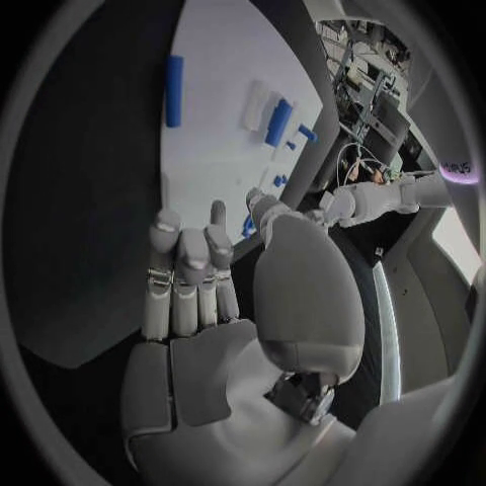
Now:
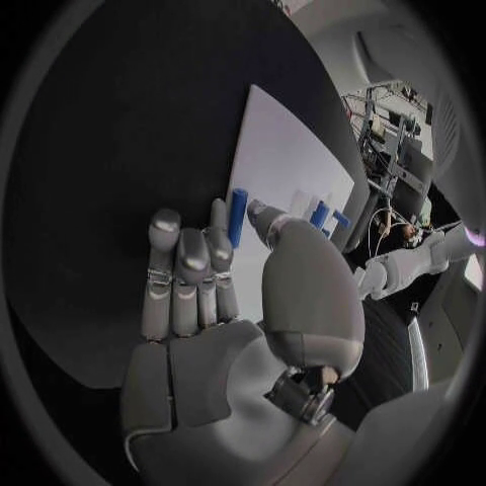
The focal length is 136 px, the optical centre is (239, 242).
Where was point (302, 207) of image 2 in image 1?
[260, 102]
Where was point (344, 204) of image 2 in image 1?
[313, 123]
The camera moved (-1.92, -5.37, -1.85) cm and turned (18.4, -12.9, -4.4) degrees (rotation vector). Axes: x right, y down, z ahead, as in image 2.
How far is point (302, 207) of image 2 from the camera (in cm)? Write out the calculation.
In image 1: (260, 102)
Lens distortion: too large to triangulate
Estimated depth ≈ 18.9 cm
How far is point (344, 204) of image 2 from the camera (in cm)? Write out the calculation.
In image 1: (313, 123)
Lens distortion: too large to triangulate
Estimated depth ≈ 31.9 cm
